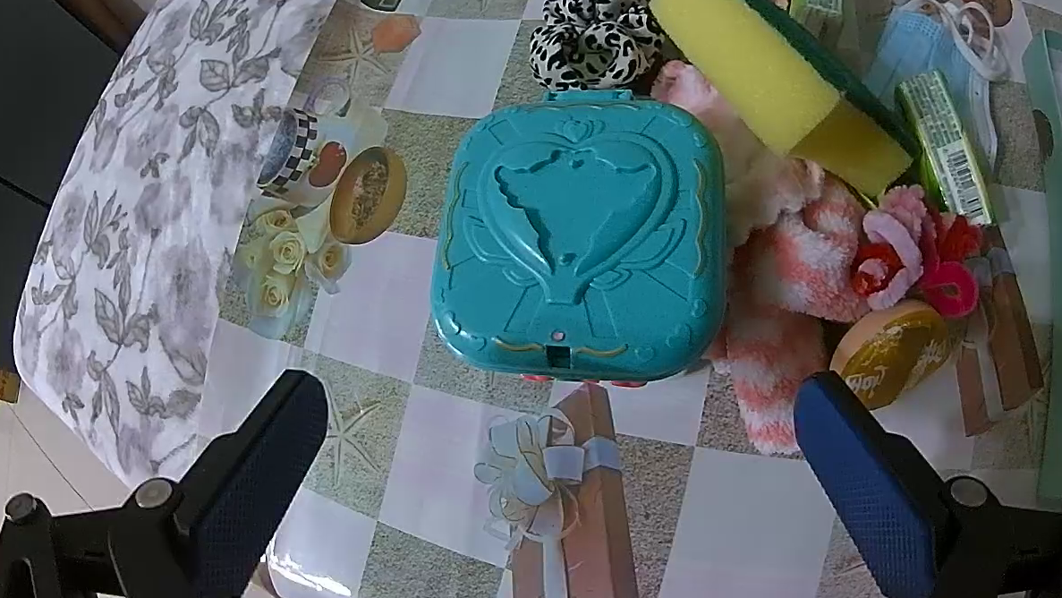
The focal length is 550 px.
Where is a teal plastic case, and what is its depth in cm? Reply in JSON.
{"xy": [580, 230], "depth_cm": 14.5}
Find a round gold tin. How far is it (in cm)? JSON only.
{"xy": [893, 351], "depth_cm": 16.0}
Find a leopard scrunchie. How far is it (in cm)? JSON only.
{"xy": [593, 38], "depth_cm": 22.8}
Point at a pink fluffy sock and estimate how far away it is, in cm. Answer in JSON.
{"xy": [777, 284], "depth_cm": 16.0}
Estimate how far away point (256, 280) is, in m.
0.257
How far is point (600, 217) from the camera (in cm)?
14.5
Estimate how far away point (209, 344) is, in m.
0.261
